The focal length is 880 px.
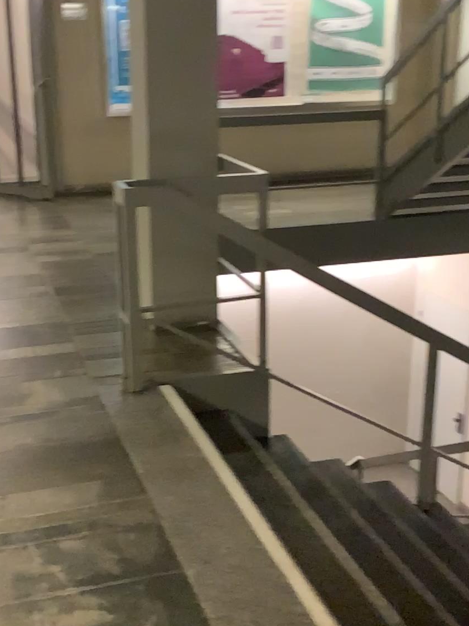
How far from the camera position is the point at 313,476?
389cm

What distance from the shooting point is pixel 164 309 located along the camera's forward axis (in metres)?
4.39

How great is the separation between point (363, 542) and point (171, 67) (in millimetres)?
2406

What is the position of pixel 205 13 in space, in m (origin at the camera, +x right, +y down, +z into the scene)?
(-0.14, -1.43, 4.22)

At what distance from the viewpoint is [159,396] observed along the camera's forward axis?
377cm

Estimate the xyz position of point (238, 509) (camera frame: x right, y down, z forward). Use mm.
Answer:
(13, 646, 2908)

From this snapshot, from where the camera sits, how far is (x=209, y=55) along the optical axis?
4.31 metres

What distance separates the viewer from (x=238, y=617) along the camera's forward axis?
7.71 feet

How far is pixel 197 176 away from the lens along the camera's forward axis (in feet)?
14.6

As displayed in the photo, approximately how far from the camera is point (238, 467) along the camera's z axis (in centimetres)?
343

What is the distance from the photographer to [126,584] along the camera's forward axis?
8.14ft

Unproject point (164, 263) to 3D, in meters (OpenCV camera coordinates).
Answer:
(-0.36, -0.25, 4.41)

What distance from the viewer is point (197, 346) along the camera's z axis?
4333 mm
